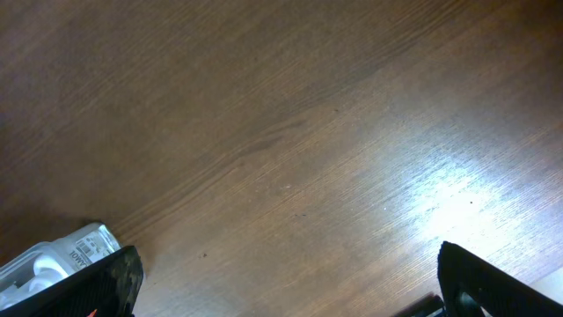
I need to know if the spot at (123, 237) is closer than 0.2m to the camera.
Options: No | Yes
No
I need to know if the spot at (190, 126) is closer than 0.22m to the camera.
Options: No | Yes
No
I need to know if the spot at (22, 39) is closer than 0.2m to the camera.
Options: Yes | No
No
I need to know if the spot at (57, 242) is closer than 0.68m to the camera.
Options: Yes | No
Yes
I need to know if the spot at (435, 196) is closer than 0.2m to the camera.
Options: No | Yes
No
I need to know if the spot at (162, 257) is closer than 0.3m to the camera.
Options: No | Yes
No
